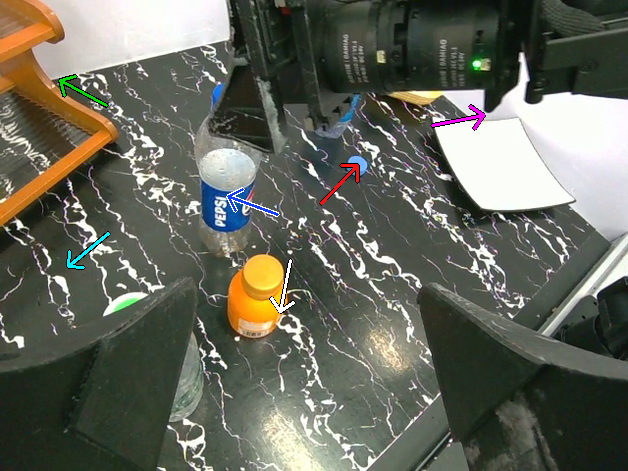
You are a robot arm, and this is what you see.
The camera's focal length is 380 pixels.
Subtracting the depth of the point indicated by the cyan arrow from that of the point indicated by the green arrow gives 147 millimetres.
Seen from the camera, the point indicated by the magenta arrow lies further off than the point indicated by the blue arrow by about 408 millimetres.
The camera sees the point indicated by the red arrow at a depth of 621 millimetres.
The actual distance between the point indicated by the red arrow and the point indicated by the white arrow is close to 311 millimetres.
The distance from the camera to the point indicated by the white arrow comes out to 404 millimetres.
